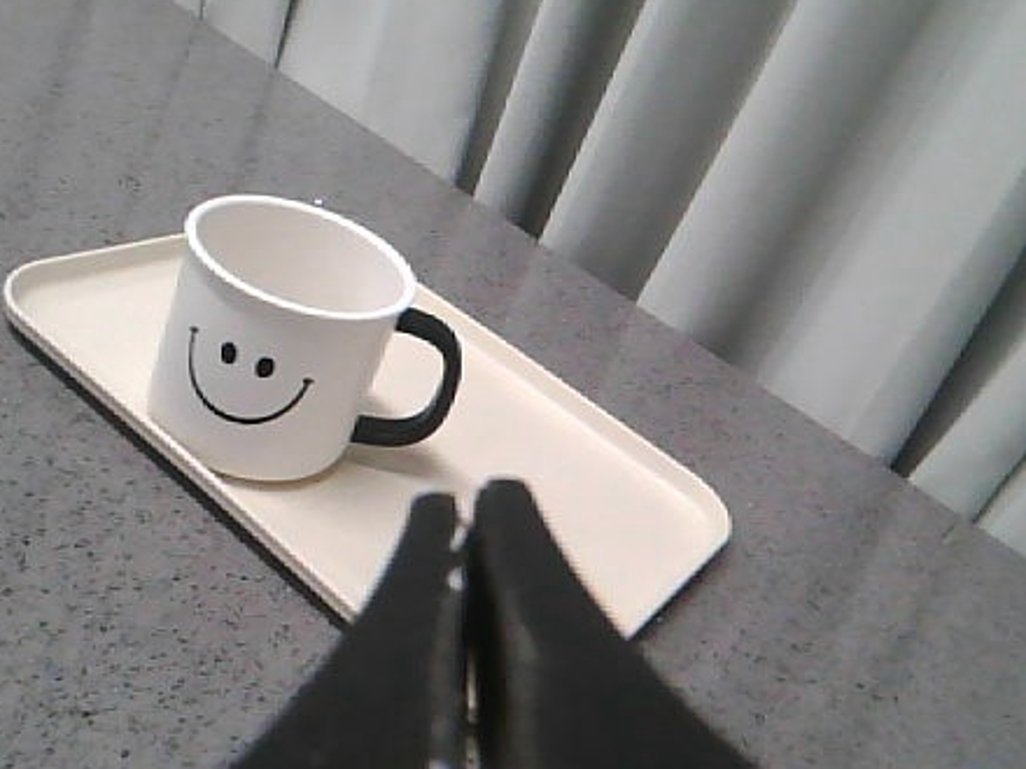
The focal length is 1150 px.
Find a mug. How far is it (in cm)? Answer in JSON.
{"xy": [285, 343], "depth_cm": 42.3}
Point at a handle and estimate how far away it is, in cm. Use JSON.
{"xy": [378, 432], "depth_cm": 48.7}
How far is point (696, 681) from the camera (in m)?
0.46
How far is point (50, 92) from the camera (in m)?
0.72
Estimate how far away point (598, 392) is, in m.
0.64
